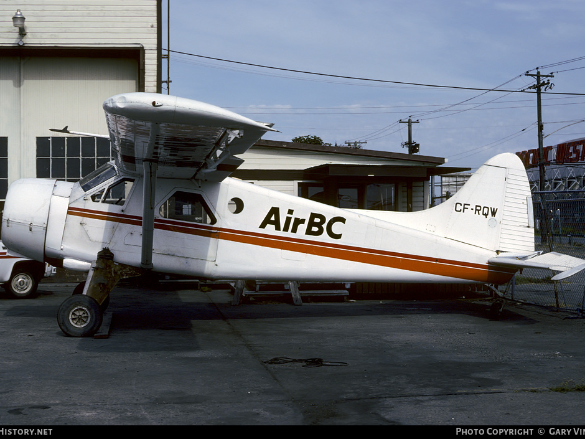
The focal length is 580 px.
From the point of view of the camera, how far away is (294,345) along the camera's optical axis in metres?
8.01

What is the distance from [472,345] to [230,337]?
11.3 feet

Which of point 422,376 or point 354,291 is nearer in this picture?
point 422,376

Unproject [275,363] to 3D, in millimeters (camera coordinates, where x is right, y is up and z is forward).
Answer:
(-202, -1701, 6904)

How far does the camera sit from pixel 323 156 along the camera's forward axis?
1718cm

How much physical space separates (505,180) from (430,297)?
430 cm

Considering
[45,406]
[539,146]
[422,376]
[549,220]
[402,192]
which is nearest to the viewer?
[45,406]

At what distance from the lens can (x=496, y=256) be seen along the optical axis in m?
10.1

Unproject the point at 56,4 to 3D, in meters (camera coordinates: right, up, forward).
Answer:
(-6.84, 6.22, 16.94)

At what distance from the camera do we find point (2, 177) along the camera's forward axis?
55.7 feet

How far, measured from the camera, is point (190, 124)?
236 inches

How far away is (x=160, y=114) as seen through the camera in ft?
18.8

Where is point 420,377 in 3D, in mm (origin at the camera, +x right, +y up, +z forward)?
(1366, -1688, 6220)

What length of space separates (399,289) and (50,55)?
1207cm

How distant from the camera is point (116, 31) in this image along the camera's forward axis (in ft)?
56.2

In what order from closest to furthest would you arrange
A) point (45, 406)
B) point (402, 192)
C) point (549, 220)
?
point (45, 406) → point (549, 220) → point (402, 192)

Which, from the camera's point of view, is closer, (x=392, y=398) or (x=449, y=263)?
(x=392, y=398)

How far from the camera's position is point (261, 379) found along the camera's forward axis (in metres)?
6.12

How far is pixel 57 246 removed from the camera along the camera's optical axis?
8.73 m

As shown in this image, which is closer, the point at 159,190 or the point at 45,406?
the point at 45,406

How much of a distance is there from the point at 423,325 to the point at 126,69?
39.9 feet

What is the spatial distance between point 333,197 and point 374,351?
928 centimetres

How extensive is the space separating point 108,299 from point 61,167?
8.25 m
